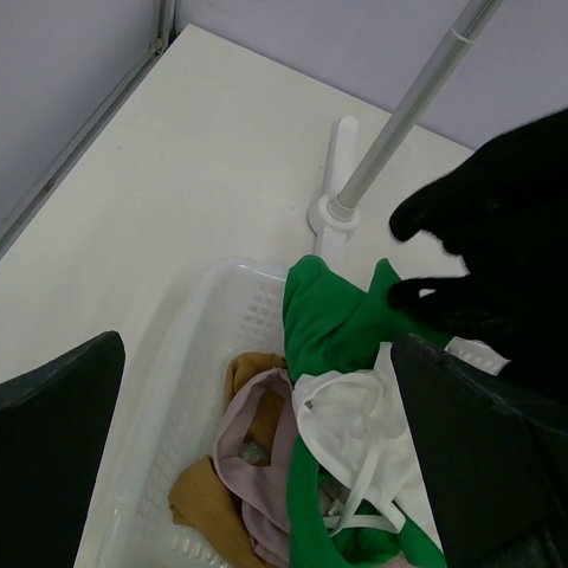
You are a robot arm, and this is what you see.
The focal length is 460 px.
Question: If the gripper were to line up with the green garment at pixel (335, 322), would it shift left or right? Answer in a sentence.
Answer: I'd say right.

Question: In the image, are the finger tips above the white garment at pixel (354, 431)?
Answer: Yes.

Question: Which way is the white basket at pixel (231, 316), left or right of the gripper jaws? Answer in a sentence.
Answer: That's left.

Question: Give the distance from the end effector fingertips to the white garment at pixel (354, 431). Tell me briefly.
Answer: 18.3 cm in a straight line.

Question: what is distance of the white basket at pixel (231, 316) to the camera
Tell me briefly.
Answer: Around 41.6 cm.

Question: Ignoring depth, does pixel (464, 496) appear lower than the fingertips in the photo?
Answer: Yes.

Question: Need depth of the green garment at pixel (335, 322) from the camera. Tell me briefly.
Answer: 36.6 cm.

